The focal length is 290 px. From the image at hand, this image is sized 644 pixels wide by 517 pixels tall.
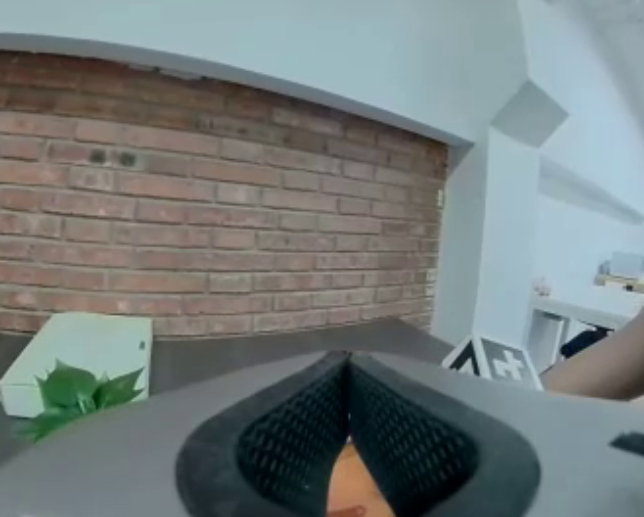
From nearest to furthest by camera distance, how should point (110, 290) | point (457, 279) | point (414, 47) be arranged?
point (110, 290), point (414, 47), point (457, 279)

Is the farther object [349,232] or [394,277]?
[394,277]

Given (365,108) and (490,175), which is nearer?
(365,108)

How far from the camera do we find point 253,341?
0.82m

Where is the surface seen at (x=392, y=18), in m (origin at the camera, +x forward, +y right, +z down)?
(0.715, 0.210, -0.740)

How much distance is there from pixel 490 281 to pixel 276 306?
0.78m

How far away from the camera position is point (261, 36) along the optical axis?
0.58 m

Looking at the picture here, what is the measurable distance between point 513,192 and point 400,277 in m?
0.57

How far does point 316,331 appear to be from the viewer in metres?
0.92

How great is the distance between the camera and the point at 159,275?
2.384 feet

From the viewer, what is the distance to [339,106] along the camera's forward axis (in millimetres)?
780

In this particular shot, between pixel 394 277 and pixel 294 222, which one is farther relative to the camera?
pixel 394 277

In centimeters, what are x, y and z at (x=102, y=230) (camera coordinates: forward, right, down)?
(64.7, -54.0, -5.3)

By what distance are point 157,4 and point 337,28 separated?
463 mm

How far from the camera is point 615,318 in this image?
101.4 cm

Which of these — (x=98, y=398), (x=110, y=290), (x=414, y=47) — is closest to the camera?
(x=98, y=398)

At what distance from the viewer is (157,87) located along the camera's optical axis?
2.065 ft

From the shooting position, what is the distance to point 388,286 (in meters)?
1.06

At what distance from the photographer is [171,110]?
65.8 cm

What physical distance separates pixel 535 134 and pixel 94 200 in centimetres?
154.4

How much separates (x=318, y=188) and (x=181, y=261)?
438 millimetres

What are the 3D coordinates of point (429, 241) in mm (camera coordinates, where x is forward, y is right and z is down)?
(1123, 426, -60)

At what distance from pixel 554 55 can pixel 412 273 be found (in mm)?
1086
